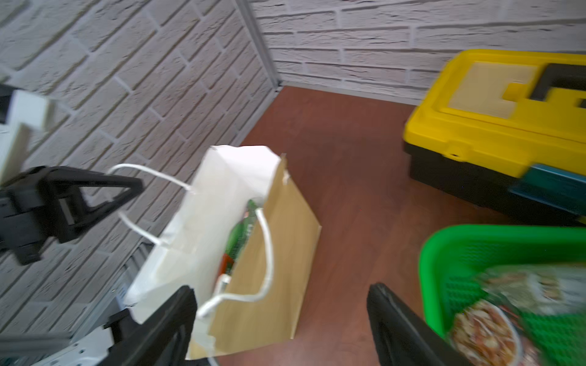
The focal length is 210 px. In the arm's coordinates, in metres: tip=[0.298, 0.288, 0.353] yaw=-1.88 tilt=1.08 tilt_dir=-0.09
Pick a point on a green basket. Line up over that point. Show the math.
Green basket: at (462, 249)
Where the gripper would land: (357, 316)
Offset right in the picture: about 0.164 m
Offset up in the picture: about 0.074 m
Picture right, in the arm's axes = (cos(yaw), sin(yaw)) = (cos(-1.88), sin(-1.88)) = (-0.304, -0.953)
Picture up, in the arm's axes = (-sin(yaw), cos(yaw)) = (0.953, -0.304)
Move = offset right * picture right + offset up * picture up = 0.164 * (-0.304, -0.953) + 0.074 * (0.953, -0.304) = (0.021, -0.179) m
Target = tip + move = (0.298, 0.288) + (0.021, -0.179) = (0.319, 0.109) m
Length of the move = sqrt(0.021^2 + (-0.179)^2) = 0.180 m
Lined up before the move (within 0.02 m)? 0.180 >= 0.02, so no
